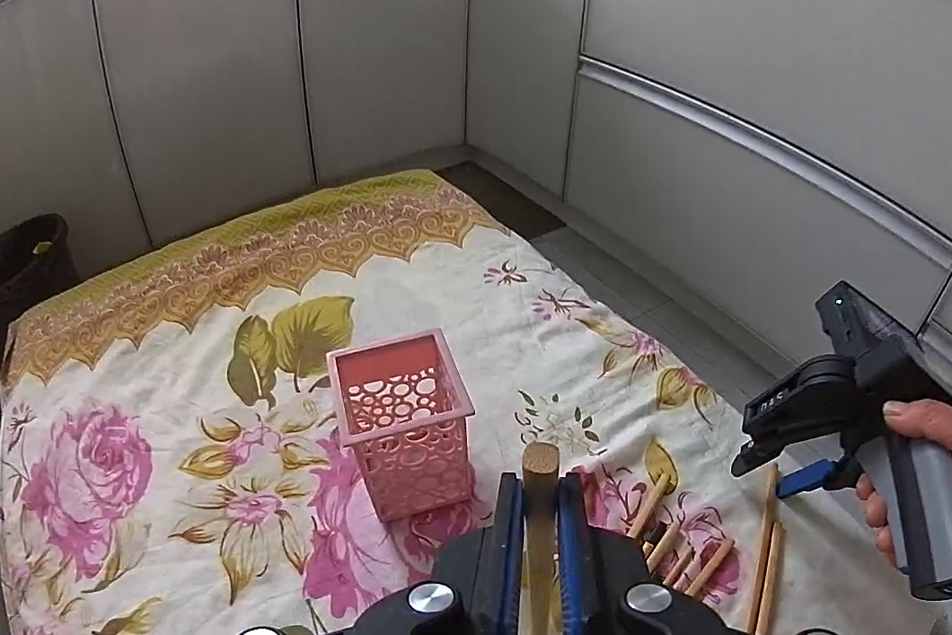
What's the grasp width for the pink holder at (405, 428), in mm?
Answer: 77 millimetres
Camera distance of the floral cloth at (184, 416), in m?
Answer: 0.398 metres
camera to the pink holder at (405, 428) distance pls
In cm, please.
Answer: 30.0 centimetres
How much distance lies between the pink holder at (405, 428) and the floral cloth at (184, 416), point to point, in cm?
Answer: 24.9 centimetres
